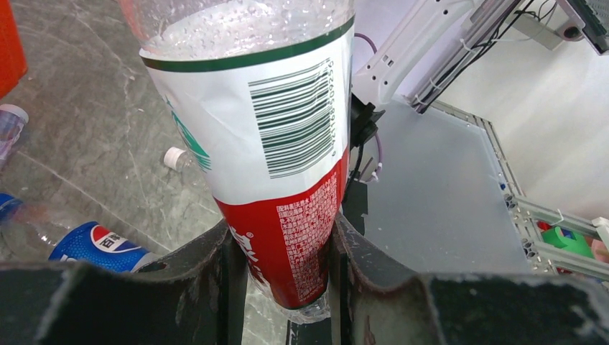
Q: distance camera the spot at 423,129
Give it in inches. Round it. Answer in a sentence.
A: Looking through the camera, the spot at 423,129 is about 30 inches away.
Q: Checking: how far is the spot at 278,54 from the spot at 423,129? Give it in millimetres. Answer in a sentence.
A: The spot at 278,54 and the spot at 423,129 sit about 769 millimetres from each other.
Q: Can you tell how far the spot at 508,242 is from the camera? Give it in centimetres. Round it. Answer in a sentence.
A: From the lens, the spot at 508,242 is about 64 centimetres away.
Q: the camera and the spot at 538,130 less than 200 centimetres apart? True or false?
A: true
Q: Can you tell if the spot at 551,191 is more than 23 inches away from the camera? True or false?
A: true
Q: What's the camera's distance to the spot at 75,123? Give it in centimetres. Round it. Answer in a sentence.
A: Along the camera's viewing axis, the spot at 75,123 is 44 centimetres out.
